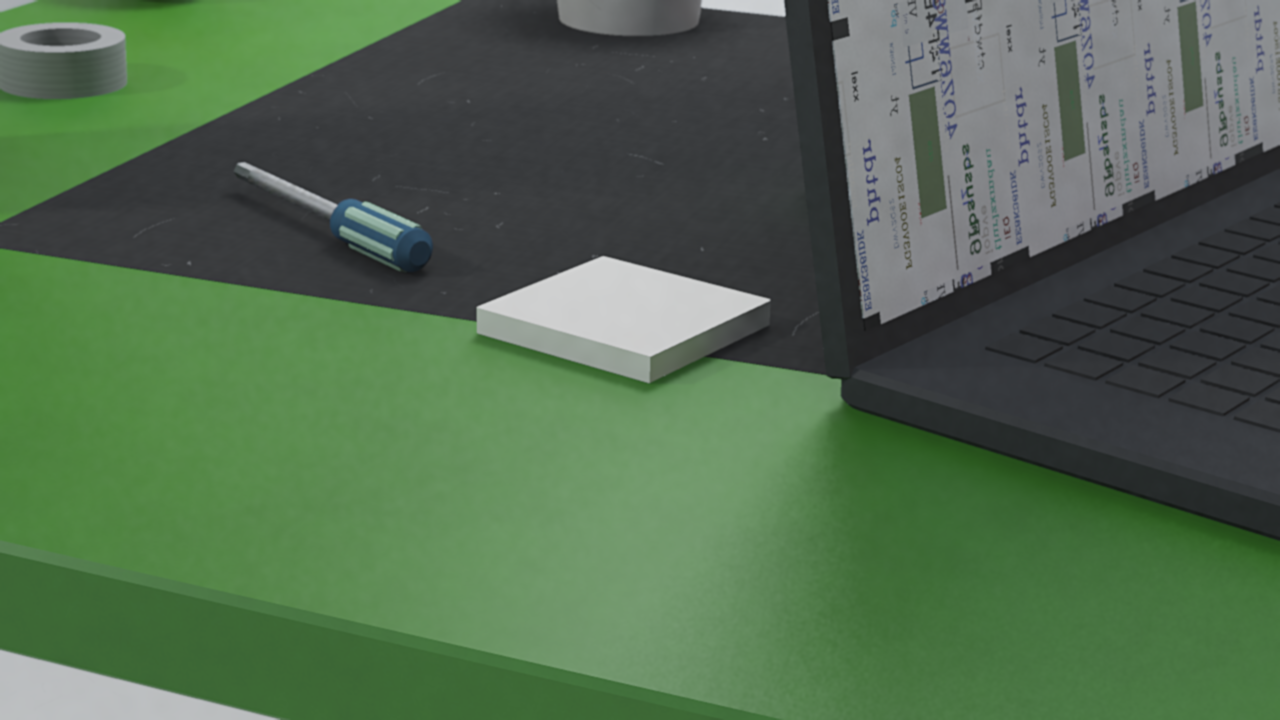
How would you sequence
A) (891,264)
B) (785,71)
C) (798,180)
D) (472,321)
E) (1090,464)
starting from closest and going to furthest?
1. (1090,464)
2. (891,264)
3. (472,321)
4. (798,180)
5. (785,71)

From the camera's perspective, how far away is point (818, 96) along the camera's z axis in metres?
0.64

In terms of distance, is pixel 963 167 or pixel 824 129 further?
pixel 963 167

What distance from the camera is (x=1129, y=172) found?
30.36 inches

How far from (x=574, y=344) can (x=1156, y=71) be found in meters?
0.23

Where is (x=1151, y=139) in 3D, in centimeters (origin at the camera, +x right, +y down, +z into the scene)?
(16.8, -7.2, 78.2)

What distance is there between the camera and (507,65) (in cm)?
101.4

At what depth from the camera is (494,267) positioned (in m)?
0.76

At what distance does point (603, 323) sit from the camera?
694 millimetres

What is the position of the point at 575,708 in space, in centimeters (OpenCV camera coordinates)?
(-1.4, 7.5, 51.3)

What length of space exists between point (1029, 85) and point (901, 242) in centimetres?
8.3

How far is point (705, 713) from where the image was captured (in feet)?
1.64

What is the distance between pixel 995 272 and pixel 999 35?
0.230 feet

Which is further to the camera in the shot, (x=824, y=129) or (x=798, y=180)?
(x=798, y=180)

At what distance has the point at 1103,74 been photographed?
0.76m

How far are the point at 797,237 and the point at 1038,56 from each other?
0.12 metres

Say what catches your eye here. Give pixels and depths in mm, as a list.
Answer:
- screwdriver [355, 223]: 766 mm
- tile [624, 318]: 699 mm

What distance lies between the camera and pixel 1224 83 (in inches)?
32.30
